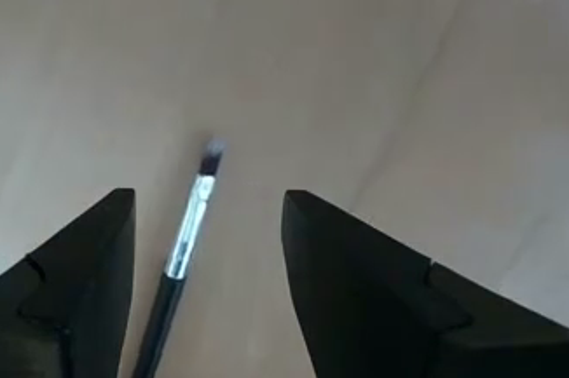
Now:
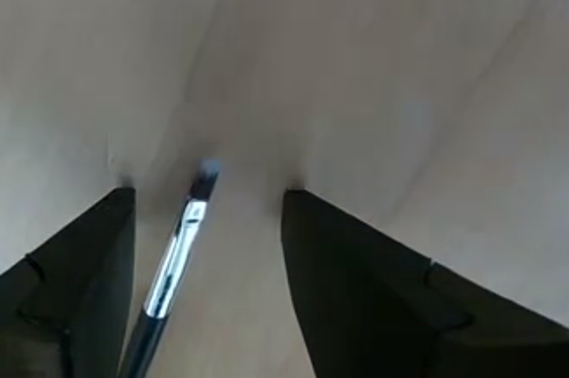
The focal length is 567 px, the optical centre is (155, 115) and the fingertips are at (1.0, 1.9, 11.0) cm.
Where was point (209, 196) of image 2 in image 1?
[215, 171]
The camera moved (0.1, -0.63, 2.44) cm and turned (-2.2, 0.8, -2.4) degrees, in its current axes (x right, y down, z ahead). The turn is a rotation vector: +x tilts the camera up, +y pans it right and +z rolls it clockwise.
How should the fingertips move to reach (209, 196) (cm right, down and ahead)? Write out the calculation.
In image 1: (215, 171)
Lens distortion: small
Corrected for the turn = (215, 171) rotated by (2.2, -0.8, 2.4) degrees = (205, 151)
Disparity in y = 151 − 196 = -45 px
Pixels from centre = 151 − 115 = 36 px
Depth = (focal length × move down − pixels from centre × move ahead) ÷ disparity = (567 × (-0.63) − 36 × 2.44) ÷ (-45) = (-357.21 − 87.84) ÷ (-45) = -445.05 ÷ (-45) = 9.9 cm
Right of the camera = (x − centre x) × depth ÷ focal length = (209 − 155) × 9.9 ÷ 567 = 0.9 cm
Down from the camera = (y − centre y) × depth ÷ focal length = (196 − 115) × 9.9 ÷ 567 = 1.4 cm
From the fingertips = (right, down, depth) − fingertips = (0.9, 1.4, 9.9) − (1.0, 1.9, 11.0) = (-0.1, -0.5, -1.1) cm
Between the fingers? yes
